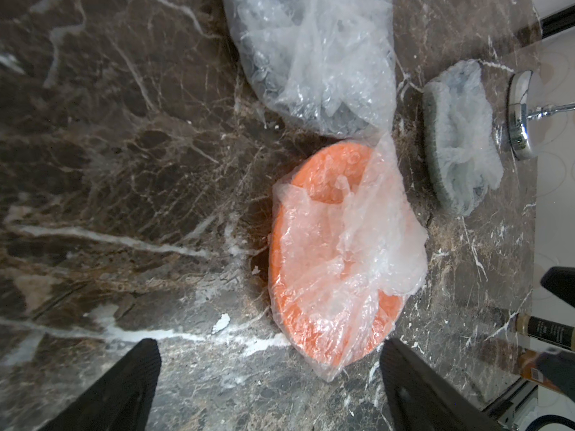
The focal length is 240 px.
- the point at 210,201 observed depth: 136 millimetres
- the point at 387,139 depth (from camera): 184 millimetres
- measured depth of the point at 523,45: 501 millimetres
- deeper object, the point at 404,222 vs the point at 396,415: the point at 404,222
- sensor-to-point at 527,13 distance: 509 millimetres
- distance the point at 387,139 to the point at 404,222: 60 millimetres
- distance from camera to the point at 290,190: 144 millimetres
